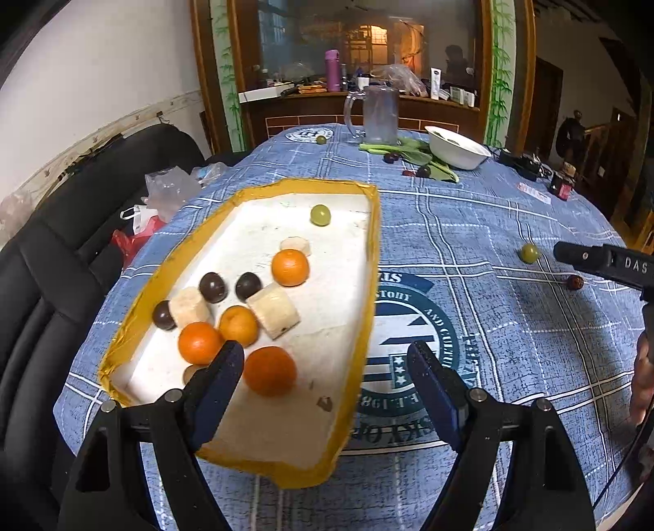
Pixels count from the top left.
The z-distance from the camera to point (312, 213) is 29 centimetres.
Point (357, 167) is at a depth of 42 centimetres.
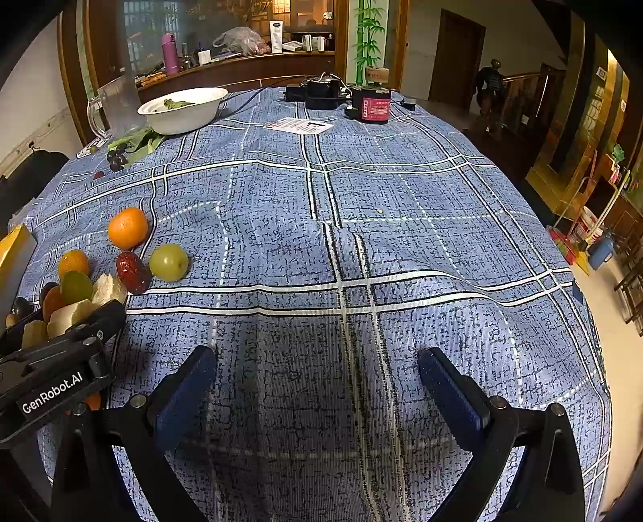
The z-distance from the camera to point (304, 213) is 17 centimetres.
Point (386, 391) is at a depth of 10 centimetres.
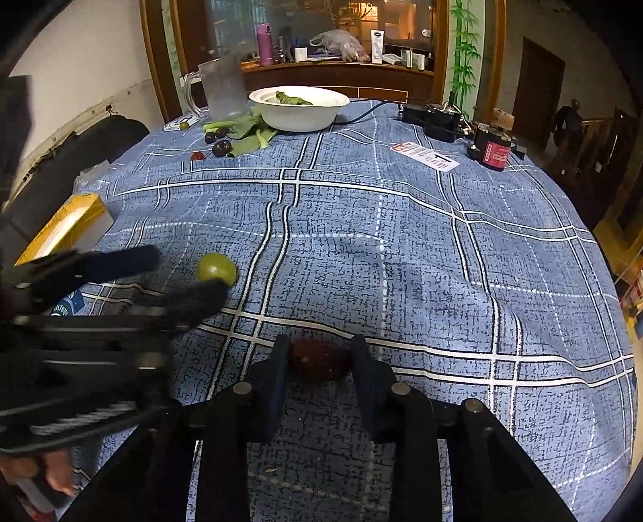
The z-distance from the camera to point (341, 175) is 20 centimetres.
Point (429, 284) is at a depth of 13 centimetres.
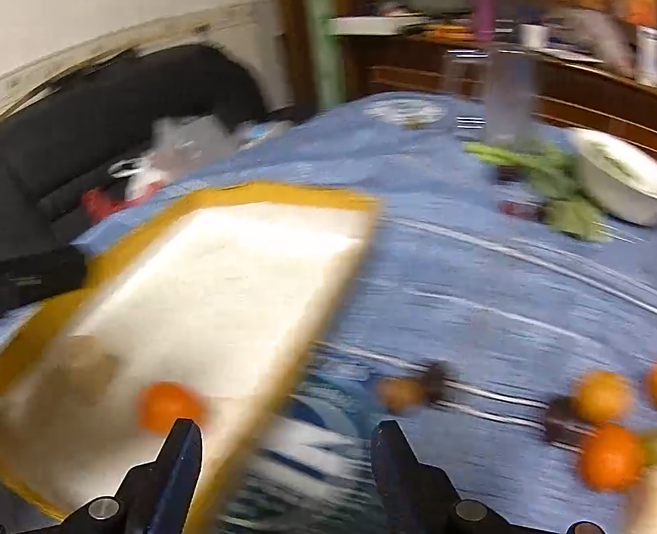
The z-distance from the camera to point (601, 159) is 39 centimetres.
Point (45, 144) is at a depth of 84 centimetres.
